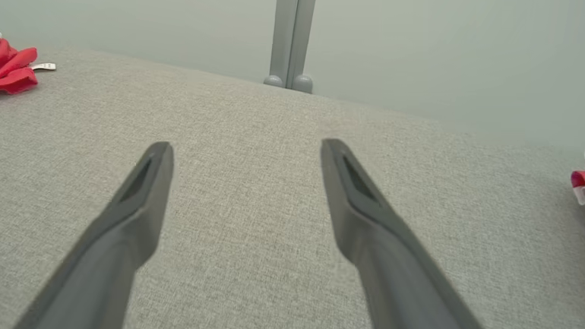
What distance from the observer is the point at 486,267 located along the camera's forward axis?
25.8cm

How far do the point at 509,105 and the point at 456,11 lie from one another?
207 millimetres

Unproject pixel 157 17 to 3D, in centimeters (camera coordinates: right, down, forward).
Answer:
(-26.5, -29.2, 68.8)

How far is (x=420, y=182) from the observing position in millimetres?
316

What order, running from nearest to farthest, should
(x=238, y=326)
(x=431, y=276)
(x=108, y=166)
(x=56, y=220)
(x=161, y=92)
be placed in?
(x=431, y=276)
(x=238, y=326)
(x=56, y=220)
(x=108, y=166)
(x=161, y=92)

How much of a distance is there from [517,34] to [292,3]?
1.216 feet

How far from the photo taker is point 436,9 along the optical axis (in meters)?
0.633

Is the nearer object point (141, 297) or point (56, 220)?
point (141, 297)

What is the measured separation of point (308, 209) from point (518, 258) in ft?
0.444

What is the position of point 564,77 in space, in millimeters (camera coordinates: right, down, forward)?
(451, -148, 678)

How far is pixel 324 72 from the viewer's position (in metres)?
0.726

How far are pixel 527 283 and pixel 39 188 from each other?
32.1cm

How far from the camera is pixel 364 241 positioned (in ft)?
0.271

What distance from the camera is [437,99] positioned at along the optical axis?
0.733 m

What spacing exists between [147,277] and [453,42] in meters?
0.637

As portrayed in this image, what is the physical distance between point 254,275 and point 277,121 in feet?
0.566

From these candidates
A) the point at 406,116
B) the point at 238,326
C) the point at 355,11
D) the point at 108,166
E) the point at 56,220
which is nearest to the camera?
the point at 238,326

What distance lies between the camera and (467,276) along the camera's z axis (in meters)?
0.250

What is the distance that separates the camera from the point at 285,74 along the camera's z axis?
73.0cm

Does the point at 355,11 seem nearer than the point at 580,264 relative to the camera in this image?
No

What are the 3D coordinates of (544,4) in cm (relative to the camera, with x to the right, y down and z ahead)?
(39.0, -24.9, 61.2)

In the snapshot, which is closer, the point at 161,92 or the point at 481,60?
the point at 161,92

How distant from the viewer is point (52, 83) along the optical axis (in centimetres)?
35.4
